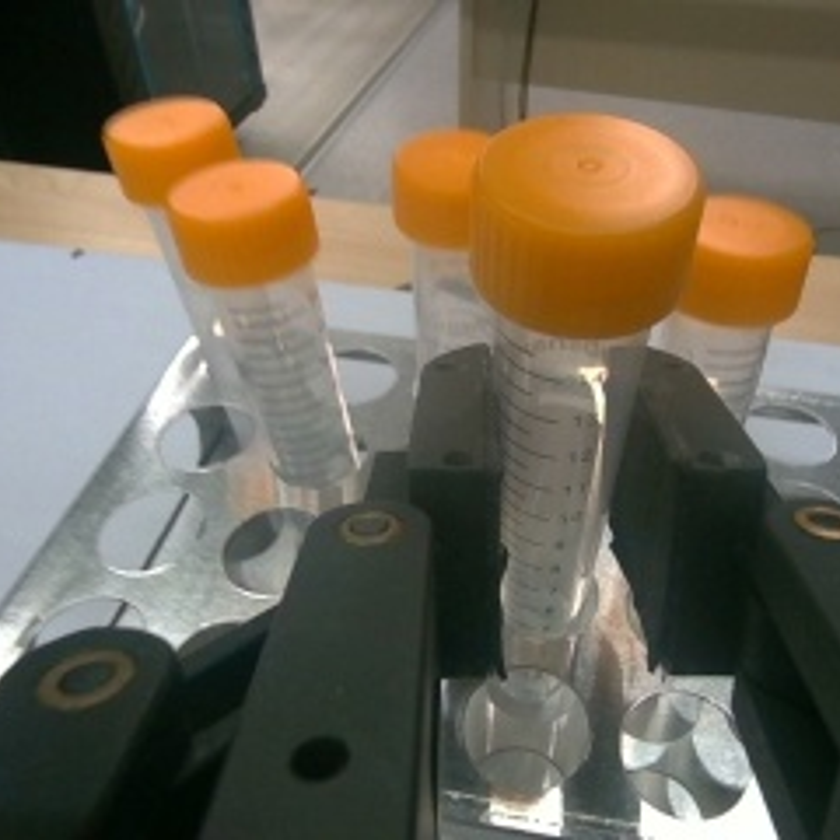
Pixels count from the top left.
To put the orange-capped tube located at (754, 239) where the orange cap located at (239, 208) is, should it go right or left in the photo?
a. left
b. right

a

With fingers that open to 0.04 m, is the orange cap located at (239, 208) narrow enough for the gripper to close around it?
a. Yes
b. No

a

